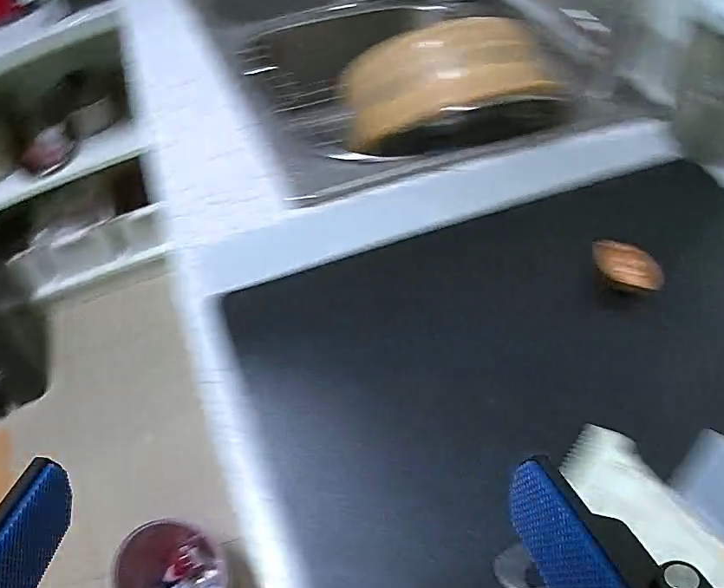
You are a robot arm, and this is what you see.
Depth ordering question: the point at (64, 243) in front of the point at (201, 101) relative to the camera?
No.
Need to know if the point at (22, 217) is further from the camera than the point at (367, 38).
Yes.
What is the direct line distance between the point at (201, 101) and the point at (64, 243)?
I'd say 96.7cm.
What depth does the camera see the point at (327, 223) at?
Its depth is about 36.4cm.
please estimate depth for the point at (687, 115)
Somewhere near 39.4cm.
